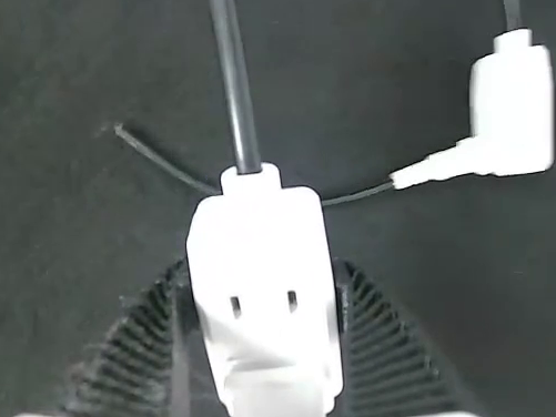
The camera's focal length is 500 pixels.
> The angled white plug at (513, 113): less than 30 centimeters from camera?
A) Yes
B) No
A
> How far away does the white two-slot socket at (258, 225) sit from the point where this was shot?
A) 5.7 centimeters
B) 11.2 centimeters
B
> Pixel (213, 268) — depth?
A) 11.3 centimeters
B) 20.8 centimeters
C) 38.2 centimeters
A
